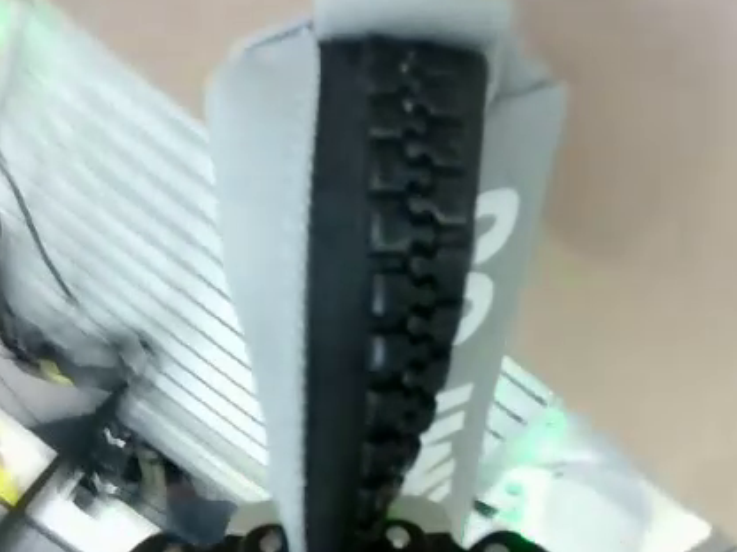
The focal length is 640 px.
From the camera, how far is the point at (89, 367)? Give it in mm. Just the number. 642
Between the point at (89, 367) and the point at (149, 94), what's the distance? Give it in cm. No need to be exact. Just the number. 32
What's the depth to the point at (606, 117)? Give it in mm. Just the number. 270
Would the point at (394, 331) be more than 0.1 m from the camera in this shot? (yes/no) No
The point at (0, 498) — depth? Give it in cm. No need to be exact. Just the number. 71
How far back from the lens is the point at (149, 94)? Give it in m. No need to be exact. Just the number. 0.49
